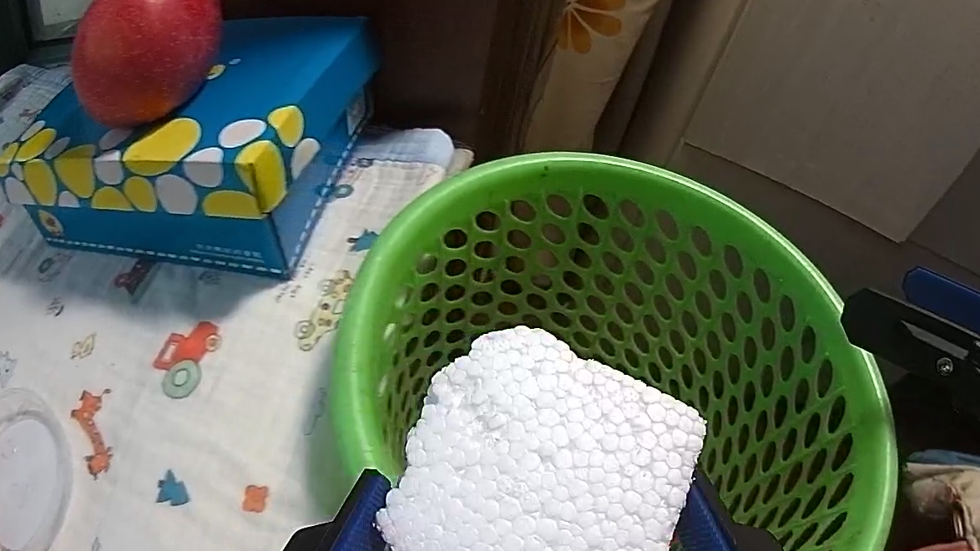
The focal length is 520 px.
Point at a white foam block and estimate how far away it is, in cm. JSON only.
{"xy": [548, 466], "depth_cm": 10.7}
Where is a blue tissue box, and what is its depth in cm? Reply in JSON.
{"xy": [196, 165], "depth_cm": 17.8}
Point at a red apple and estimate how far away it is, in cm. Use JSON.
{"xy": [146, 41], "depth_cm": 14.8}
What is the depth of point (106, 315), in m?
0.220
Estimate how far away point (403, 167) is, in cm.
30.6
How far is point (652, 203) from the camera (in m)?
0.294
